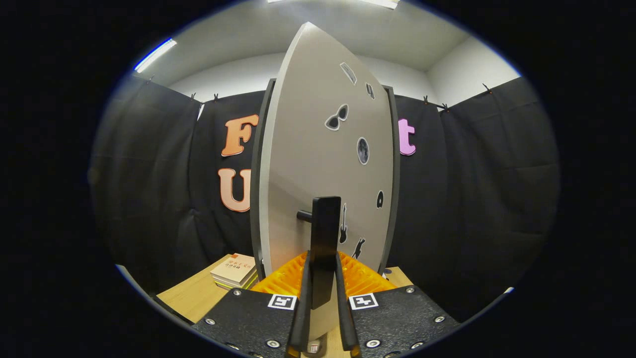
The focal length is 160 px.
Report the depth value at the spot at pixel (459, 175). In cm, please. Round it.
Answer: 85cm.
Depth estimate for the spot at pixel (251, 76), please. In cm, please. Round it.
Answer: Maybe 97cm.
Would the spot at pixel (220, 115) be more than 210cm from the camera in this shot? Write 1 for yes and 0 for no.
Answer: 0
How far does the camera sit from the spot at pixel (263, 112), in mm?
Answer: Its depth is about 378mm.
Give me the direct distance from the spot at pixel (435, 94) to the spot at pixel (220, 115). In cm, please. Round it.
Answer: My estimate is 185cm.
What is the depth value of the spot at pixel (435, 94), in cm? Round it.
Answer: It's about 101cm away.
